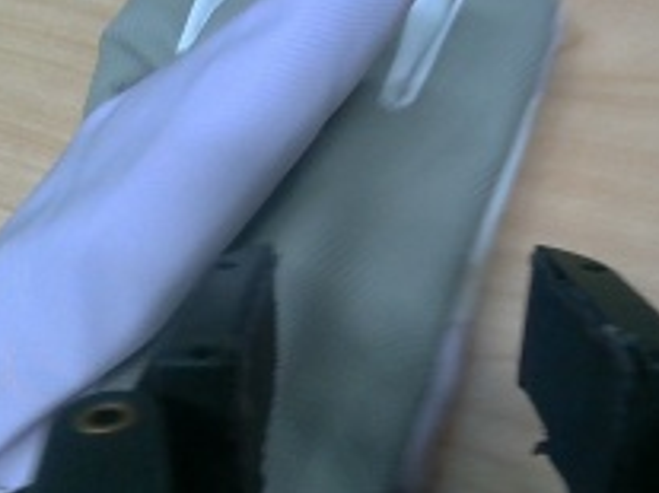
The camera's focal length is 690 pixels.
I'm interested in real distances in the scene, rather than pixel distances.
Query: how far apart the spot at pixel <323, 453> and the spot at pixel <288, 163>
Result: Around 4.7 centimeters.
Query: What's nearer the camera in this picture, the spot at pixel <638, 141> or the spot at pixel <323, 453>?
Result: The spot at pixel <323, 453>.
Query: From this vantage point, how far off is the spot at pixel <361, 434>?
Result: Around 9.6 centimeters.
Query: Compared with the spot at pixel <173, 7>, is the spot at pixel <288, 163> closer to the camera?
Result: Yes.
